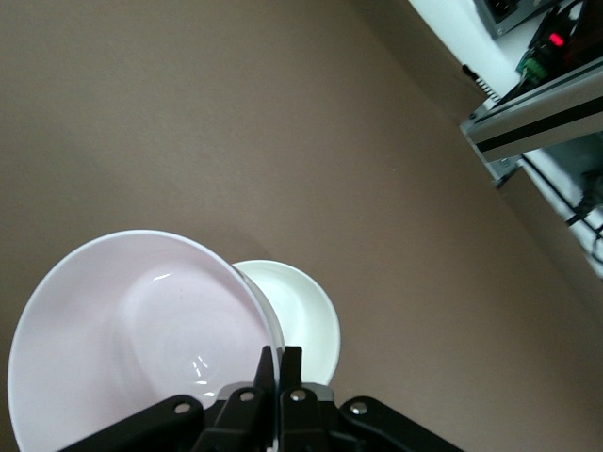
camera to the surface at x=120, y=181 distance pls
28.1 centimetres
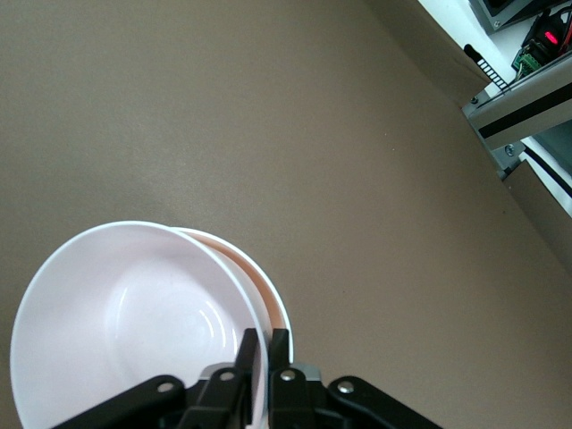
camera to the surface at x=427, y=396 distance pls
26.0 centimetres
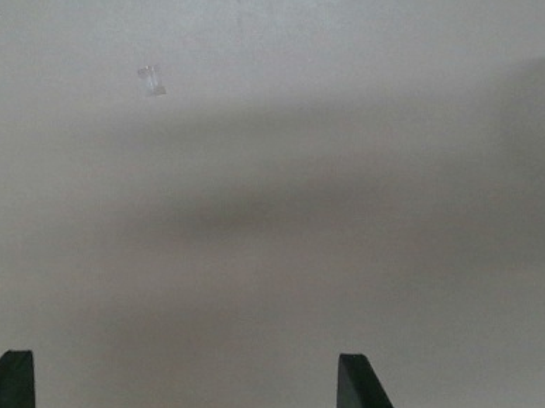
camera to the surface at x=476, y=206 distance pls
56.4 centimetres
